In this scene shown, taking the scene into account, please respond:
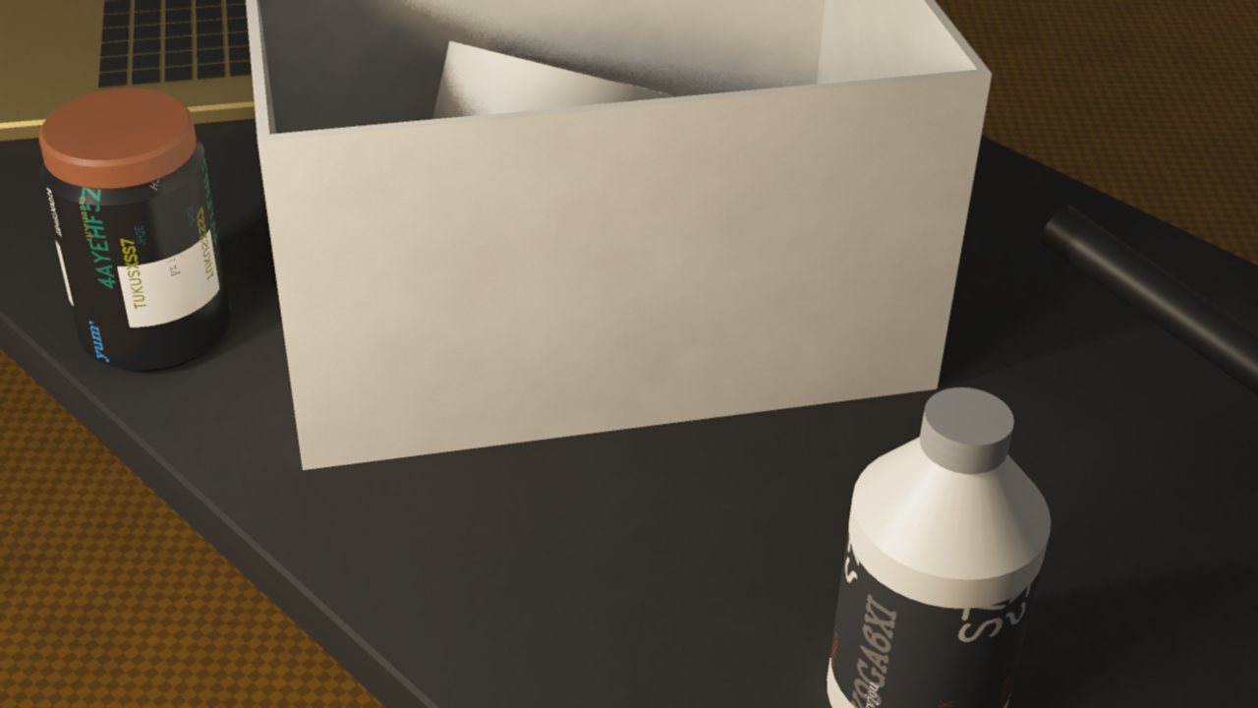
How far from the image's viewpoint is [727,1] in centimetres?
87.0

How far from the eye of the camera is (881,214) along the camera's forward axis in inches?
28.68

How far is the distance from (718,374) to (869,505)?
190mm

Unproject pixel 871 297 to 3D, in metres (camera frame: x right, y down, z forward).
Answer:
(0.110, -0.026, 0.756)

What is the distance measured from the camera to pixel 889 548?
574 mm

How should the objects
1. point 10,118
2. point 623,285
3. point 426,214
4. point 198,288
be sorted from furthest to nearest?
point 10,118 > point 198,288 > point 623,285 > point 426,214

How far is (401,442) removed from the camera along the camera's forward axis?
2.460 ft

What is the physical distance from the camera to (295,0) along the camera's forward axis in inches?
32.23

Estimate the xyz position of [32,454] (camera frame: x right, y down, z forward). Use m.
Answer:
(-0.609, 0.103, 1.709)

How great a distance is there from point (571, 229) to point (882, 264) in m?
0.145

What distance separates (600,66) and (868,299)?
21.4cm

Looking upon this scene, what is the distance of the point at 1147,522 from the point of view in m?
0.731

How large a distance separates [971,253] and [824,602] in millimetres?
273

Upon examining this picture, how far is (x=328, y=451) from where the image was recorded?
2.440 feet

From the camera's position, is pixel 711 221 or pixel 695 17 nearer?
pixel 711 221

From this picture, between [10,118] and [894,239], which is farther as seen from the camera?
[10,118]

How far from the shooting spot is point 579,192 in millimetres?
687

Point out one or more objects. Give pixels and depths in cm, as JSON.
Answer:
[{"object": "bottle", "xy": [940, 565], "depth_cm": 56.7}]
